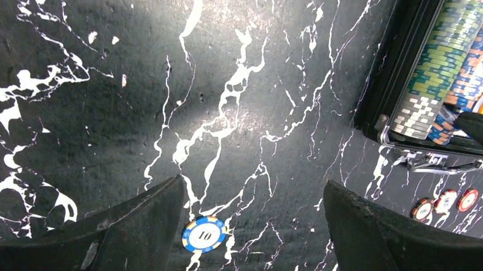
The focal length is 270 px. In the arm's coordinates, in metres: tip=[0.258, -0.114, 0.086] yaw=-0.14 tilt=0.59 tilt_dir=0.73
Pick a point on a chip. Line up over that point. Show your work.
Chip: pixel (205, 230)
Going straight down, the gripper lands at: (216, 136)
Gap right in the picture ≈ -0.017 m
Gap up in the picture ≈ -0.087 m
Picture right, in the arm's axes = (cos(yaw), sin(yaw)) = (cos(-0.14), sin(-0.14)) = (0.990, -0.140)
Picture up, in the arm's axes = (-sin(yaw), cos(yaw)) = (0.140, 0.990)
Move = gap right * picture right + gap up * picture up = -0.017 * (0.990, -0.140) + (-0.087) * (0.140, 0.990) = (-0.029, -0.084) m
New position = tip + move = (0.258, -0.114) + (-0.029, -0.084) = (0.229, -0.198) m
Distance to move = sqrt((-0.029)^2 + (-0.084)^2) = 0.089 m
Lined up before the move (within 0.02 m)? 0.089 >= 0.02, so no
